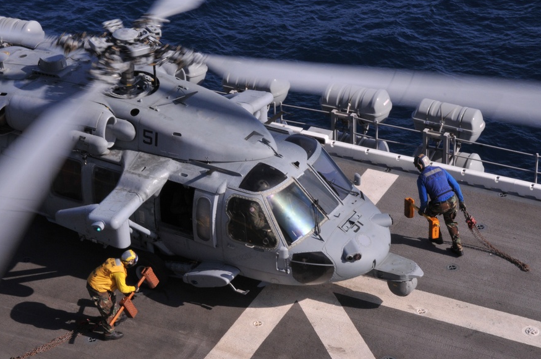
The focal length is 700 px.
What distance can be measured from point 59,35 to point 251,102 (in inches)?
195

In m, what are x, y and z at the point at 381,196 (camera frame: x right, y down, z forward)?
(3.10, 0.49, 19.72)

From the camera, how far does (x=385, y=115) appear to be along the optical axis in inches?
852

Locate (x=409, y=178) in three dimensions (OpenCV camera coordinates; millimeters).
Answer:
(4056, -36, 20514)

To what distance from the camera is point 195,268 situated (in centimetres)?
1576

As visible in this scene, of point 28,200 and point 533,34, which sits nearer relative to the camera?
point 28,200

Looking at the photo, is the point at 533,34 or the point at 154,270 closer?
the point at 154,270

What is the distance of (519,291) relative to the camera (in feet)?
53.3

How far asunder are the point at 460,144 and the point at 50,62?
12.1 m

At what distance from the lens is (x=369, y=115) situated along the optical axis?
2146cm

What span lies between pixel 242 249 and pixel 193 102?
360 cm

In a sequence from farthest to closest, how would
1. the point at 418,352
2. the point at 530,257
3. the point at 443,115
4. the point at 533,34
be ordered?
the point at 533,34, the point at 443,115, the point at 530,257, the point at 418,352

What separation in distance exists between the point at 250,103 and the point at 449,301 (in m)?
6.84

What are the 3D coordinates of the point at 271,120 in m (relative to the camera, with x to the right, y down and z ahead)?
(0.03, -1.48, 17.42)

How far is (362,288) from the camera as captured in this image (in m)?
16.5

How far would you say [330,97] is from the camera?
72.2ft

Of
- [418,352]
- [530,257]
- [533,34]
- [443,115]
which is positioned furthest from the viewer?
[533,34]

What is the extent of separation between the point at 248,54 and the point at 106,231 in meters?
24.3

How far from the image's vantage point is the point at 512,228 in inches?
724

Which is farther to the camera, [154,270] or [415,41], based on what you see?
[415,41]

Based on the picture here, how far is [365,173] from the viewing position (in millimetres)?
20820

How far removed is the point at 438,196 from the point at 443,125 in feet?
14.8

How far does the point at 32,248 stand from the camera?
17.8 metres
